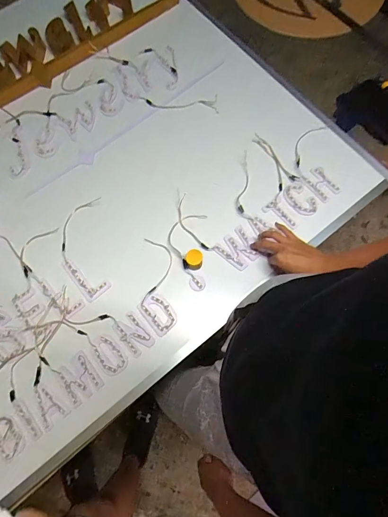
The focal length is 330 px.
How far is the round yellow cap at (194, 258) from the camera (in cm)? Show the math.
Opposite edges: (193, 249), (193, 270)
True size: about 4.4 cm
Apparent size = 270 - 249 = 21 px
Depth = focal length * true size / apparent size = 330 * 4.4 / 21 = 69.1 cm
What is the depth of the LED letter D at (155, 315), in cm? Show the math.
Opposite edges: (144, 297), (170, 330)
True size: about 8.4 cm
Apparent size = sqrt((170 - 144)^2 + (330 - 297)^2) = 42 px
Depth = focal length * true size / apparent size = 330 * 8.4 / 42 = 66.0 cm
